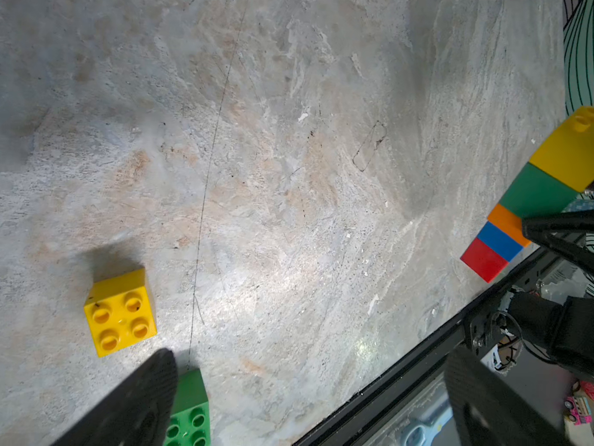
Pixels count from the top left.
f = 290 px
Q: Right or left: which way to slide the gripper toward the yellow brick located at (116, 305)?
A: left
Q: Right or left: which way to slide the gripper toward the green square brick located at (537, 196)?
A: right
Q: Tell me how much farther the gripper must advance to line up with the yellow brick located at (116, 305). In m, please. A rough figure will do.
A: 0.06 metres
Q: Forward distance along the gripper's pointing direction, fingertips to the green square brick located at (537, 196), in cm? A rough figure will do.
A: 11 centimetres
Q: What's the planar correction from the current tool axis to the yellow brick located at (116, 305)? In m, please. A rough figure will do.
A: left: 0.12 metres / down: 0.05 metres
